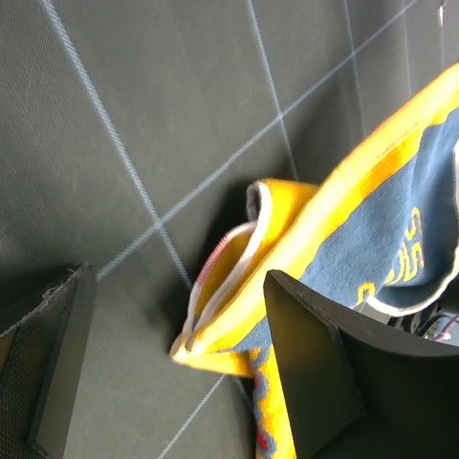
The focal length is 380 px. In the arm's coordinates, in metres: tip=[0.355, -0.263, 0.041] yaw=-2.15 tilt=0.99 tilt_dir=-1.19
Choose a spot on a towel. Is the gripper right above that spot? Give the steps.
Towel: pixel (374, 236)
Going straight down, the gripper lands at: (139, 266)
Error right in the picture ≈ 0.126 m
Error up in the picture ≈ 0.007 m
Picture right, in the arm's axes = (cos(yaw), sin(yaw)) = (cos(-2.15), sin(-2.15)) = (-0.547, -0.837)
Picture up, in the arm's axes = (-sin(yaw), cos(yaw)) = (0.837, -0.547)
Move = error right * picture right + error up * picture up = 0.126 * (-0.547, -0.837) + 0.007 * (0.837, -0.547) = (-0.063, -0.109) m
Target = tip + move = (0.355, -0.263) + (-0.063, -0.109) = (0.292, -0.372) m
Length of the move = sqrt((-0.063)^2 + (-0.109)^2) = 0.126 m
Lined up (within 0.02 m)? 0.126 >= 0.02, so no
